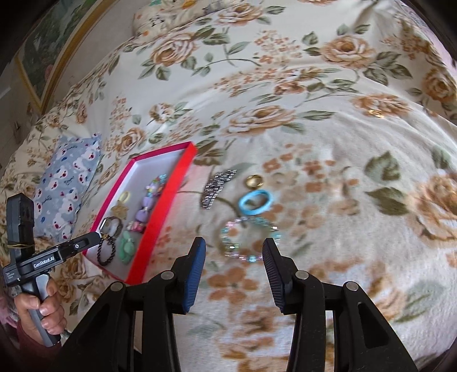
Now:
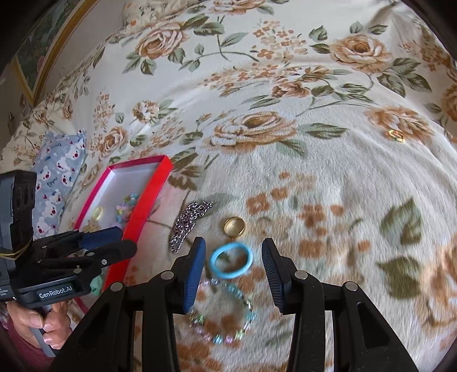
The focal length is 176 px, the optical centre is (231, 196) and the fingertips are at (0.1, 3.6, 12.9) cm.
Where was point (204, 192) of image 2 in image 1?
[227, 165]
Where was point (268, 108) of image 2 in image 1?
[272, 103]
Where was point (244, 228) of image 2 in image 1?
[263, 181]
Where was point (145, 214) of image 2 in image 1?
[174, 188]
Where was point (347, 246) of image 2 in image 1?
[340, 183]
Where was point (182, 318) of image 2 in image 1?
[218, 252]
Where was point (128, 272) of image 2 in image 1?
[161, 234]
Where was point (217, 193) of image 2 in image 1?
[238, 163]
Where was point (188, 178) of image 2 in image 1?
[212, 158]
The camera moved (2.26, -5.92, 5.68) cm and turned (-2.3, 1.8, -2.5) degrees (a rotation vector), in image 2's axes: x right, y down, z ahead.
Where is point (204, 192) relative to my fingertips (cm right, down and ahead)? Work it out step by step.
In image 1: (227, 165)
Lens distortion: small
Without the rotation = (227, 165) rotated by (2.3, -1.8, 2.5) degrees = (223, 157)
Disparity in y = 157 - 192 = -35 px
Pixels from centre = 157 - 196 = -39 px
Depth = (focal length · move down - pixels from centre · move ahead) / disparity = (176 · (-5.92) - (-39) · 5.68) / (-35) = (-1041.92 - (-221.52)) / (-35) = -820.4 / (-35) = 23.4 cm
Right of the camera = (x - centre x) · depth / focal length = (204 - 231) · 23.4 / 176 = -3.6 cm
Down from the camera = (y - centre y) · depth / focal length = (192 - 196) · 23.4 / 176 = -0.5 cm
From the fingertips = (right, down, depth) - fingertips = (-3.6, -0.5, 23.4) - (0.1, 3.6, 12.9) = (-3.7, -4.1, 10.5) cm
Would closing now pinch that exact spot? no
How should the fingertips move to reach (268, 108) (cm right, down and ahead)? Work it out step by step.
In image 1: (272, 103)
Lens distortion: too large to triangulate
Depth ≈ 29.5 cm
Right of the camera ≈ 6.9 cm
Down from the camera ≈ -16.3 cm
From the fingertips = (right, down, depth) - fingertips = (6.9, -16.3, 29.5) - (0.1, 3.6, 12.9) = (6.8, -19.9, 16.6) cm
Would closing now pinch that exact spot? no
